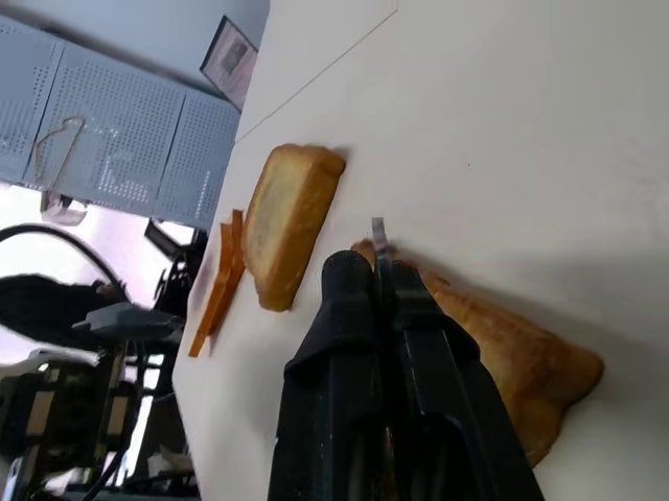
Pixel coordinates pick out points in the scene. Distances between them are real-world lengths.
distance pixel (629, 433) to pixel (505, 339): 37mm
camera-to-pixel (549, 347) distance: 100mm
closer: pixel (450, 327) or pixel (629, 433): pixel (450, 327)
